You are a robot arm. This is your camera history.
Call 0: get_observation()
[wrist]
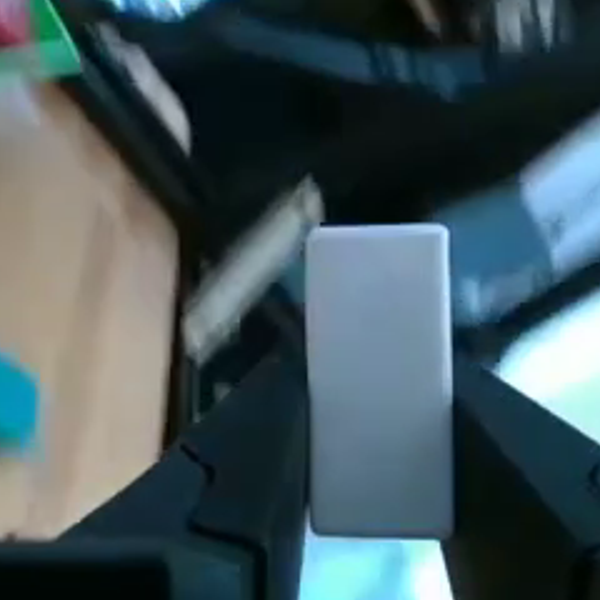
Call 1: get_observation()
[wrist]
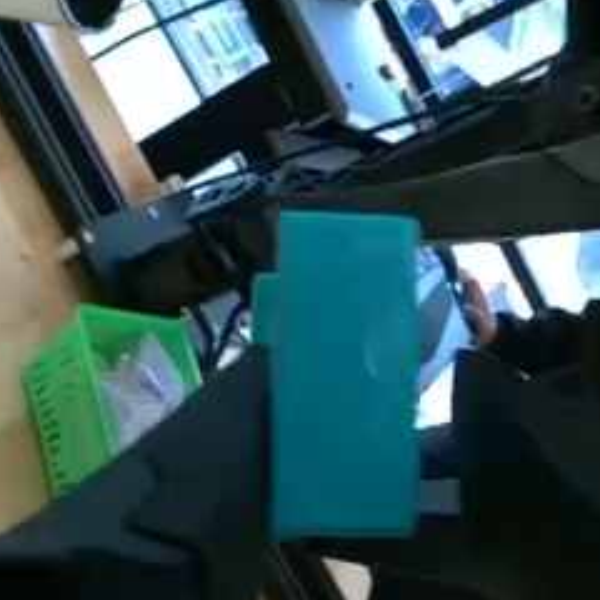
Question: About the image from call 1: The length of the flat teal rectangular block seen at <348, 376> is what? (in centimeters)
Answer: Around 3.6 centimeters, longest side.

